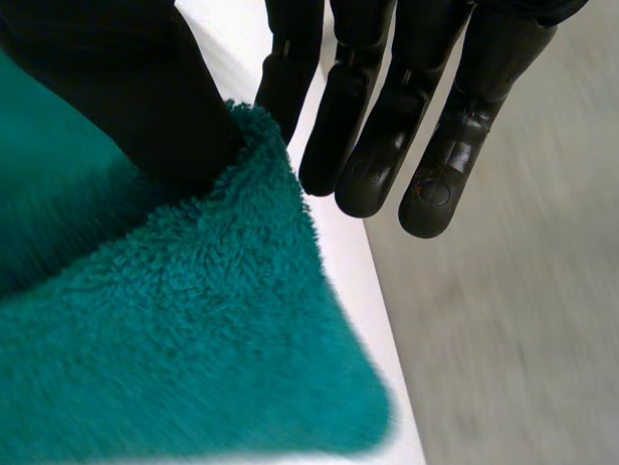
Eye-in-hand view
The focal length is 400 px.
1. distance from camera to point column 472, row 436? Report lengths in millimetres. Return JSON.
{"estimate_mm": 548}
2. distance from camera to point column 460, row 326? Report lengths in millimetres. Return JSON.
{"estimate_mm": 587}
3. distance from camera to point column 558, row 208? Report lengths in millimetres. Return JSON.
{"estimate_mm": 559}
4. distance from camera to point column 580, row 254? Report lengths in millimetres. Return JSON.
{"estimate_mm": 534}
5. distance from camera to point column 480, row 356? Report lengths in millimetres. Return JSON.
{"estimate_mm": 565}
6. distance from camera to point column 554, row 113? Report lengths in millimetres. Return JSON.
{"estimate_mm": 588}
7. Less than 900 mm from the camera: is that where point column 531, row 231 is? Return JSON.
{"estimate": true}
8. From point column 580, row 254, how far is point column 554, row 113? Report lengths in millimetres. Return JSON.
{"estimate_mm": 214}
